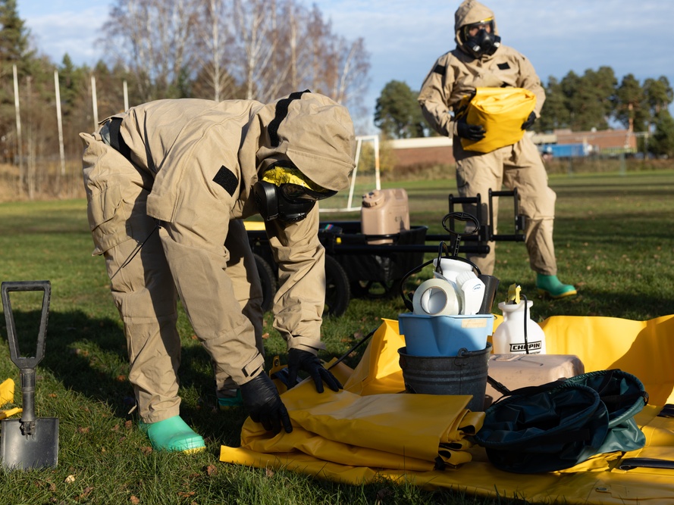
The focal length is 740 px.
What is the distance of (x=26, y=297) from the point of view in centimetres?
827

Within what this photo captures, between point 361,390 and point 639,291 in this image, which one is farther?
point 639,291

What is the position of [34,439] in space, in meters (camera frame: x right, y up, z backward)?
(-1.33, -0.82, -3.22)

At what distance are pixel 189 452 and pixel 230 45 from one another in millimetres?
36539

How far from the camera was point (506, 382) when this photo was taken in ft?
11.7

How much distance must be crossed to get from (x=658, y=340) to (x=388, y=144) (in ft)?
182

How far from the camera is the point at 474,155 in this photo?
21.6 ft

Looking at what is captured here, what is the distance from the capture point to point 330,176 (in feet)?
9.70

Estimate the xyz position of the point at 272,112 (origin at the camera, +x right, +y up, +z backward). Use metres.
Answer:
(-0.27, 0.59, -3.11)

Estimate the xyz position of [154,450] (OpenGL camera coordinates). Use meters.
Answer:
(-0.84, -0.91, -3.38)

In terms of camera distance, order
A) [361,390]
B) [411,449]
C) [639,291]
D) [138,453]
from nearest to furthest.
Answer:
[411,449]
[138,453]
[361,390]
[639,291]

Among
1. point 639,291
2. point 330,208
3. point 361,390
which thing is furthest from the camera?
point 330,208

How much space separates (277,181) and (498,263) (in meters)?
6.87

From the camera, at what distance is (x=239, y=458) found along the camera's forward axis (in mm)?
3157

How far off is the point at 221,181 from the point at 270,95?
3789cm

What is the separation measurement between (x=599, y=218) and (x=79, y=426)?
45.3 ft

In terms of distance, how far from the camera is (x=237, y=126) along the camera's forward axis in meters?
3.19

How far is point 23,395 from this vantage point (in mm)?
3125

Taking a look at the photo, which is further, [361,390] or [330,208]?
[330,208]

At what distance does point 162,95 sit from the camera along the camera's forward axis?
1682 inches

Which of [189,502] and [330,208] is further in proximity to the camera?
[330,208]

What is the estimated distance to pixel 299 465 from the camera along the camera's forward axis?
302 cm

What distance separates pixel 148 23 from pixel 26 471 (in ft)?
138
